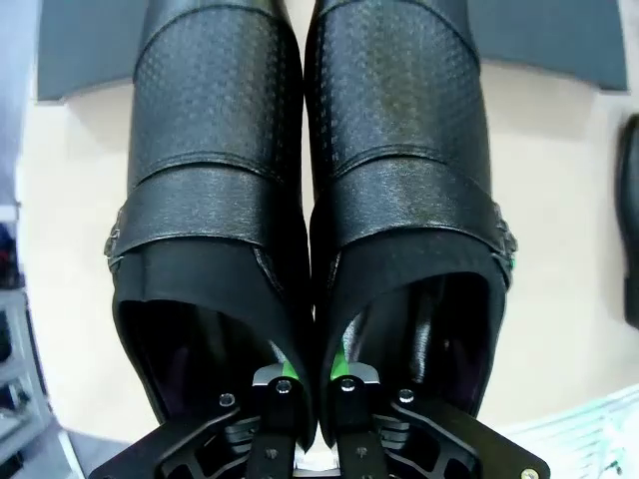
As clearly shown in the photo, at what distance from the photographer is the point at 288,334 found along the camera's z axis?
0.331 feet

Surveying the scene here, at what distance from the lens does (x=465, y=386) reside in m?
0.12

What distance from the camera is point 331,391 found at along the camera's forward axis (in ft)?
0.34

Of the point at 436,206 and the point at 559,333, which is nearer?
the point at 436,206

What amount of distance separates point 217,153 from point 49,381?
42.9cm

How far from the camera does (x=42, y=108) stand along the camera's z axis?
316 millimetres

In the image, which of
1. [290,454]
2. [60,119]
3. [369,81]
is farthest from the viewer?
[60,119]

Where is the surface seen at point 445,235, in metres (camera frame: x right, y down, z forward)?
(0.035, -0.003, 0.096)

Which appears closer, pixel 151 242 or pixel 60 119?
pixel 151 242

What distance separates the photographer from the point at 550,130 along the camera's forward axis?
12.96 inches

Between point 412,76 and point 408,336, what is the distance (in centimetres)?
9.4

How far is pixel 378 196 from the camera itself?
0.338ft

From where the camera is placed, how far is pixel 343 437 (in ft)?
0.28

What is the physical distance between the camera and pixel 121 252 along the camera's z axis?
0.321 feet

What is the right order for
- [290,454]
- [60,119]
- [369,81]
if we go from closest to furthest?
[290,454] < [369,81] < [60,119]

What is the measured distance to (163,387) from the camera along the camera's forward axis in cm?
11.4

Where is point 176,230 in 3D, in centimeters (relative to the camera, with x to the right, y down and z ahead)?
(-4.0, -0.4, 9.6)

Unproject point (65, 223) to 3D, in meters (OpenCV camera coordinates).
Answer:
(-0.275, -0.024, 0.326)

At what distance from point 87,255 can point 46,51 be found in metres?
0.22

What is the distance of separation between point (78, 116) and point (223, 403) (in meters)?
0.37

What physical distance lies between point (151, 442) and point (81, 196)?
1.098 feet

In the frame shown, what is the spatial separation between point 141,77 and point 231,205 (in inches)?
2.81

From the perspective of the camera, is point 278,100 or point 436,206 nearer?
point 436,206
